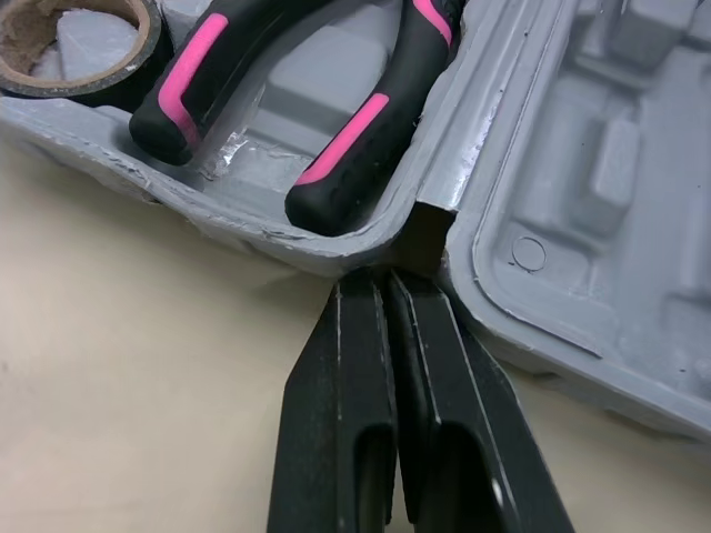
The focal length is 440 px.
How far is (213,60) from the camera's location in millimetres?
96

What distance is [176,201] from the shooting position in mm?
89

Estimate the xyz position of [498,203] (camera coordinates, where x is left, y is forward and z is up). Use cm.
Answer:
(-2.7, 8.2, 1.2)

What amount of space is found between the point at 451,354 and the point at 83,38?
110mm

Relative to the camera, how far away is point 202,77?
0.310 feet

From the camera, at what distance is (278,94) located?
10.7 centimetres

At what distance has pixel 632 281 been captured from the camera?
100mm

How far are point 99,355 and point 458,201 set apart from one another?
3.37 inches

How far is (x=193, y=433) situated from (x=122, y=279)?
0.132 feet

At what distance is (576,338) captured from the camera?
0.074m

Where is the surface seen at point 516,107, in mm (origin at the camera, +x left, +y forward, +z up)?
(-35, 93, 34)

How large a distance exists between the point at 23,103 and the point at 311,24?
6.8 cm

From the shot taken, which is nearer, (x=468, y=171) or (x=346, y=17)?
(x=468, y=171)

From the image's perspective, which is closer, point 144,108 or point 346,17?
point 144,108

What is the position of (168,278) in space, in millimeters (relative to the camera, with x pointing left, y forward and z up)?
(44, 103, -3)

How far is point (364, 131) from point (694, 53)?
0.113 metres

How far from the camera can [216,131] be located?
10.5cm

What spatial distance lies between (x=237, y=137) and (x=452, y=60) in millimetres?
54

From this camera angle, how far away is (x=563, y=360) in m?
0.072

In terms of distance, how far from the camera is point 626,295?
0.323 ft
